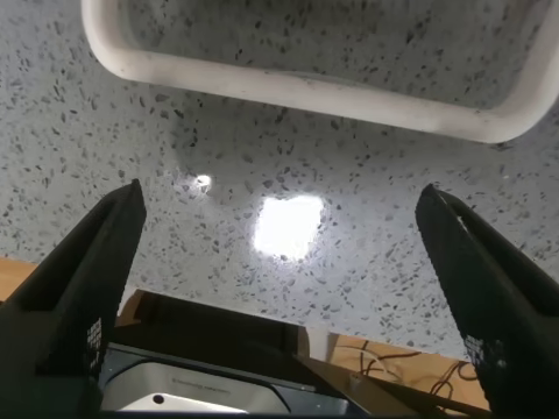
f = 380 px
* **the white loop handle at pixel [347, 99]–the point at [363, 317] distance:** 12 cm
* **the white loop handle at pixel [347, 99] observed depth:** 12 cm
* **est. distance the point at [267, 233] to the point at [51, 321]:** 11 cm
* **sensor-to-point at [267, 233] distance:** 17 cm
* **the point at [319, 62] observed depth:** 15 cm
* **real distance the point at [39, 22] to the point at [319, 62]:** 11 cm
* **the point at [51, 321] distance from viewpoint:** 7 cm
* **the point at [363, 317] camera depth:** 19 cm
